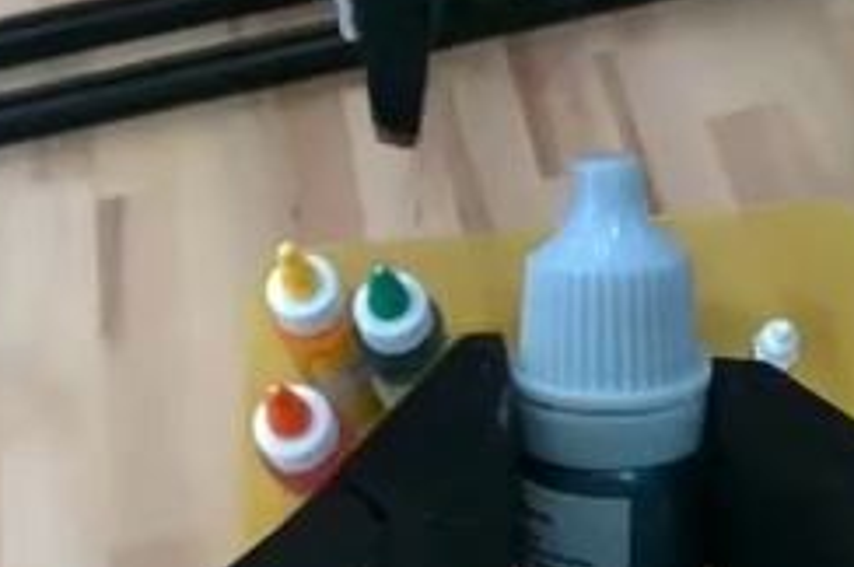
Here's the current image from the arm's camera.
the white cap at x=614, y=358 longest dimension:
2.2 centimeters.
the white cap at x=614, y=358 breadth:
1.4 centimeters.
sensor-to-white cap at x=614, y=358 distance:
9.2 centimeters.
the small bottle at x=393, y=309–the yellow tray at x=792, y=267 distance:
19.8 centimeters.
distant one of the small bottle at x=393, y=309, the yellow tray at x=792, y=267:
The yellow tray.
